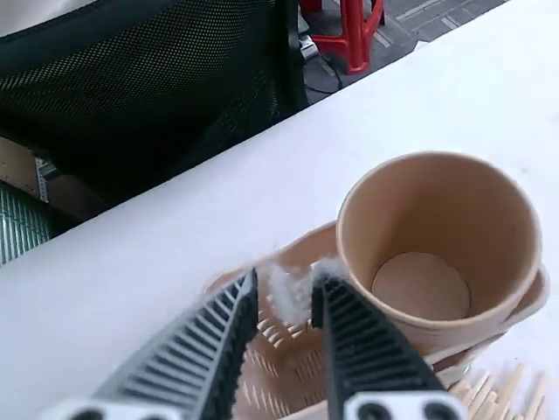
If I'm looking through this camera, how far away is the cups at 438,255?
Estimated at 23.4 centimeters.
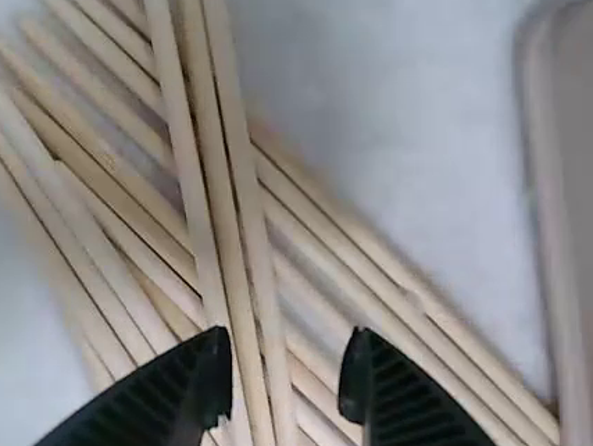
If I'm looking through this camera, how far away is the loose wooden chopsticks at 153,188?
Estimated at 15.5 centimeters.
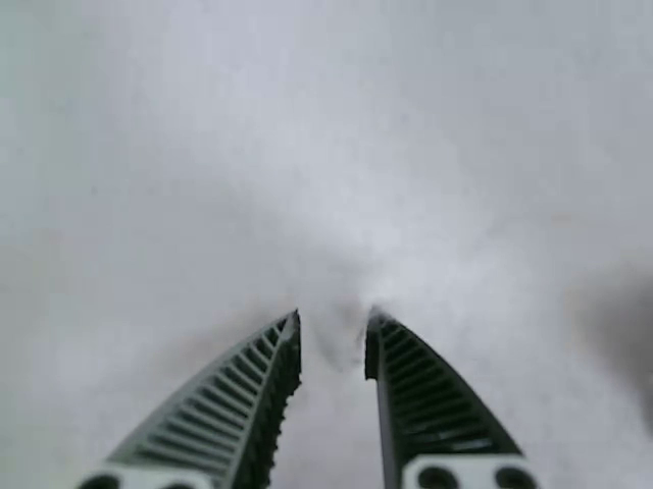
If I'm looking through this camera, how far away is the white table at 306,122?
Estimated at 13.3 centimeters.
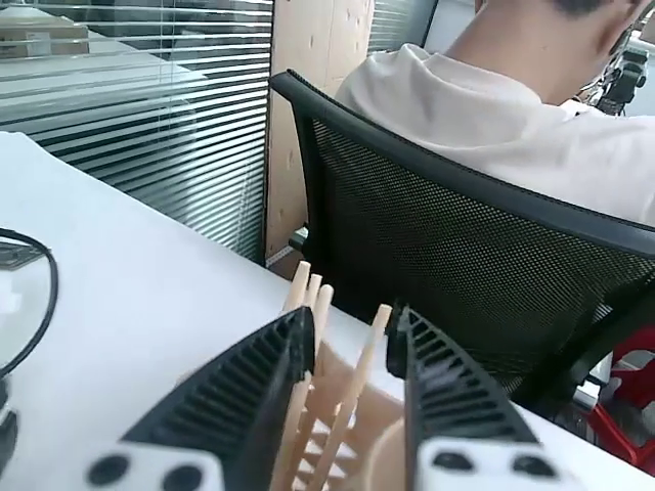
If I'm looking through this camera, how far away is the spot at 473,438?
Estimated at 8.0 centimeters.
